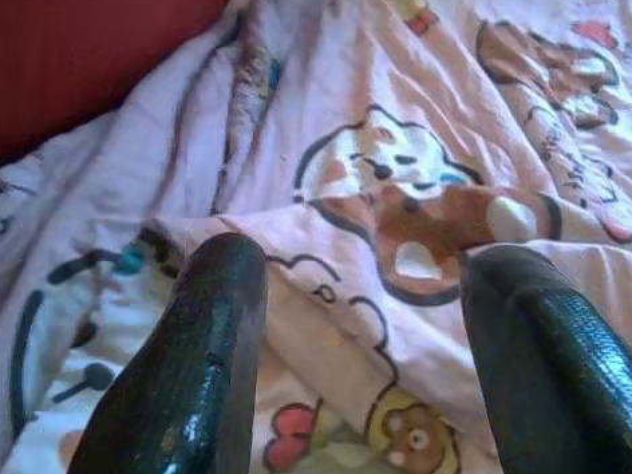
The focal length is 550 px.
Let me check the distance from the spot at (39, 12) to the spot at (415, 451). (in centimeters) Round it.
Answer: 41 centimeters
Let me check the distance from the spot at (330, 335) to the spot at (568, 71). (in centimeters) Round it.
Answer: 55 centimeters
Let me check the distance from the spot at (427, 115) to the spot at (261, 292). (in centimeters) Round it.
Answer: 57 centimeters
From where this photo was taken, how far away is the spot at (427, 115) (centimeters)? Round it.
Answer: 63 centimeters
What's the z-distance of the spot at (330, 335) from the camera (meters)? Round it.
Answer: 0.39 meters
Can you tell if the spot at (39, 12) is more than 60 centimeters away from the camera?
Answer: no
